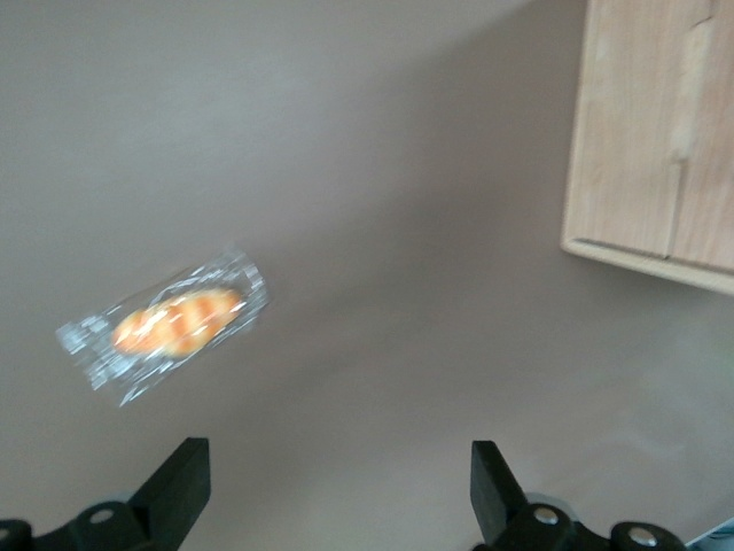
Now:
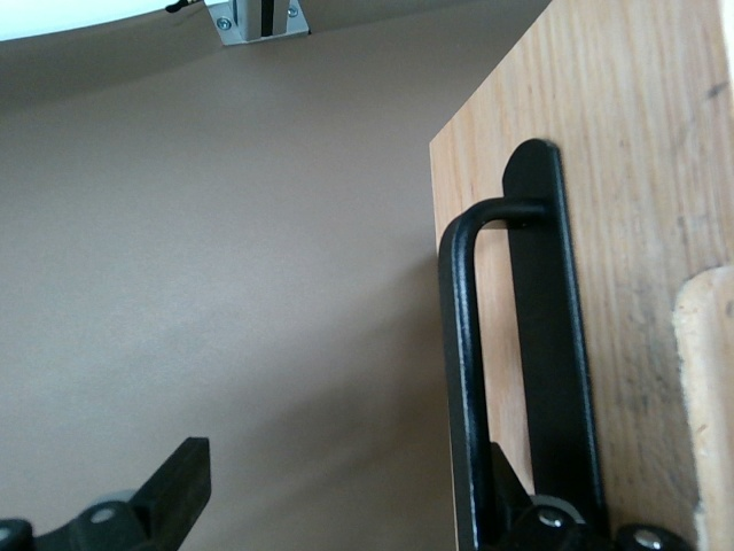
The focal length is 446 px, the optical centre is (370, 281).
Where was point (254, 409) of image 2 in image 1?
[403, 87]
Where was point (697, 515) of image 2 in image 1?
out of view
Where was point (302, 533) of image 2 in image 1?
[428, 177]
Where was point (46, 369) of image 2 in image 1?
[270, 37]
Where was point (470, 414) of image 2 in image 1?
moved
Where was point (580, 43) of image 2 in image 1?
out of view
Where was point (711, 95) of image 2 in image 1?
out of view
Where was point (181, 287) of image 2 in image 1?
out of view
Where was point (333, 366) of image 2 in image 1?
[458, 64]
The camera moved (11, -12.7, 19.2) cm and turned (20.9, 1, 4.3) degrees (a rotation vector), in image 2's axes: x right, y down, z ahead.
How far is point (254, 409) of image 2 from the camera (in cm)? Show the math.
Match in image 1: (403, 87)
Lens distortion: small
Without the rotation = (403, 87) rotated by (-20.9, -1, -4.3) degrees = (385, 259)
Parallax in y = 259 − 409 = -150 px
Pixels from centre = 259 − 281 = -22 px
Depth = (focal length × move down − pixels from centre × move ahead) / parallax = (446 × (-12.7) − (-22) × 19.2) / (-150) = (-5664.2 − (-422.4)) / (-150) = -5241.8 / (-150) = 34.9 cm
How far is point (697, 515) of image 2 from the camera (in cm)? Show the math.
Match in image 1: out of view, so can't triangulate
Depth ≈ 9.4 cm
